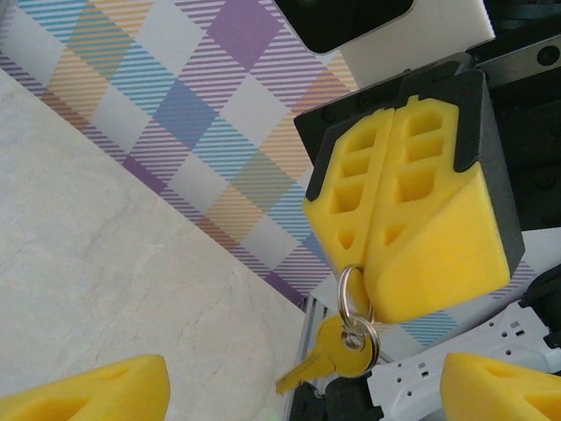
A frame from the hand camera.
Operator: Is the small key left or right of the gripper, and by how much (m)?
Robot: In the left-right direction, the small key is displaced from the claw by 0.009 m right.
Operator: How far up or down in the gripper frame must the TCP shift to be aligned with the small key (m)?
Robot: In the end effector frame, the vertical misalignment between the approach axis and the small key is 0.010 m up.
